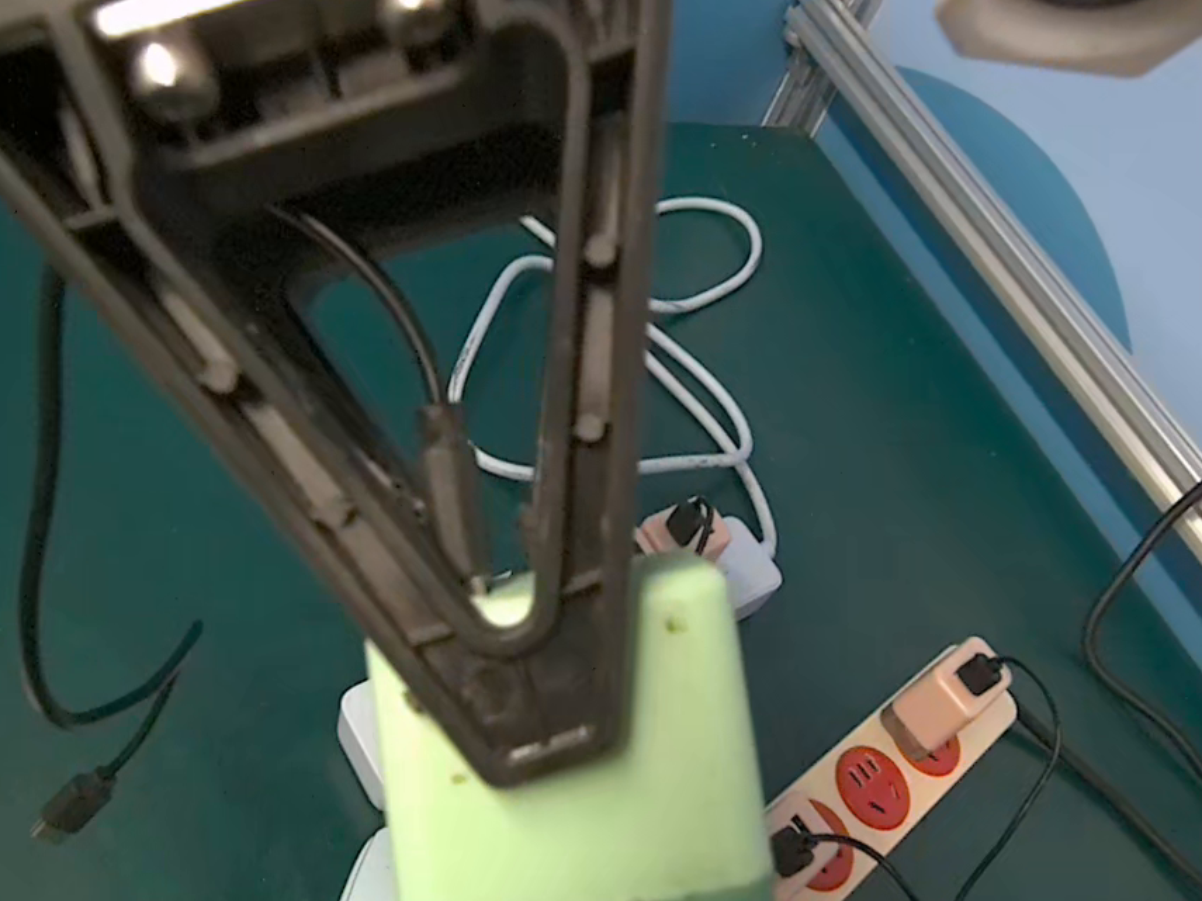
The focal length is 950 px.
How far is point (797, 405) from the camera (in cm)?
64.3
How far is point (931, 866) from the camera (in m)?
0.47
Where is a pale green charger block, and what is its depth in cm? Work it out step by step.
Position in the image: (572, 824)
Opposite edges: (390, 832), (759, 772)
Size in the image = √((759 - 390)² + (832 - 772)²) = 374 px
Physical size ≈ 4.4 cm
Depth = focal length · physical size / size in the image = 950 · 4.4 / 374 = 11.2 cm
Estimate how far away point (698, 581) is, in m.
0.11
